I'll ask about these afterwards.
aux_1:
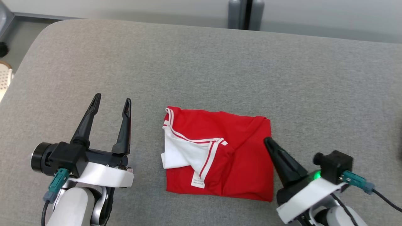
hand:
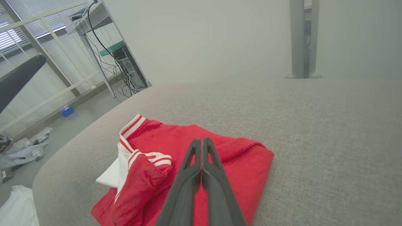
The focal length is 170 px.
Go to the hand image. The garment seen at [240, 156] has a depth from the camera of 0.175 m.
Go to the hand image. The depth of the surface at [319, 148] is 0.186 m.
